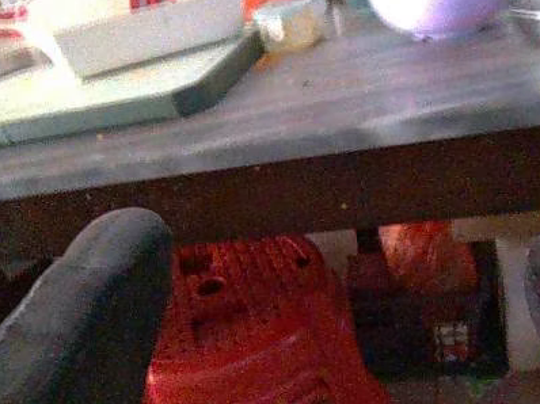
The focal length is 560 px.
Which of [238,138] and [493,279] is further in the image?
[493,279]

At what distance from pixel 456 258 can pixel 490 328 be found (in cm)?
18.5

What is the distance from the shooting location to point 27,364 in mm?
63

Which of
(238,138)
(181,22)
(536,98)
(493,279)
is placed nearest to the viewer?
(536,98)

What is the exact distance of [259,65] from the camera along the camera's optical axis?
0.554m

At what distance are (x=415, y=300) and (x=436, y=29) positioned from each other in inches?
25.60

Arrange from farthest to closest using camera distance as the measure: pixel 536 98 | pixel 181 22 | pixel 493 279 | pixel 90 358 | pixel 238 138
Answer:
pixel 493 279, pixel 181 22, pixel 238 138, pixel 536 98, pixel 90 358

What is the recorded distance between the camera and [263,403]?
62.0 cm

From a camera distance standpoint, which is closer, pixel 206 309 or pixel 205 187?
pixel 205 187

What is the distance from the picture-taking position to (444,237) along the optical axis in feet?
3.172

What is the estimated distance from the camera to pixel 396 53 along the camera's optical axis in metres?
0.473

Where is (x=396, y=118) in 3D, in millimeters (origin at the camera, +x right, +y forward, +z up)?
(80, 345, 53)

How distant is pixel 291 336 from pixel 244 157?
0.304m

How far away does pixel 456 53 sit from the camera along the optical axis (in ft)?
1.402

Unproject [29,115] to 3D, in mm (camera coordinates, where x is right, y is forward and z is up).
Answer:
(-214, 513, 77)

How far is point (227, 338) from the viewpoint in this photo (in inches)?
24.93

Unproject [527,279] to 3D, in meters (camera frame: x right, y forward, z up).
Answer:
(0.049, 0.102, -0.015)

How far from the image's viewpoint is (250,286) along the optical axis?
70.1 cm

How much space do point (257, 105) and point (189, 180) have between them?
0.088m

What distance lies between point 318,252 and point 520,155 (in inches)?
15.99

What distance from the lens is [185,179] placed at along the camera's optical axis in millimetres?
403

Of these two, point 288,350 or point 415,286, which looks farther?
point 415,286

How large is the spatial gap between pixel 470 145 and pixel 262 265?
0.434m
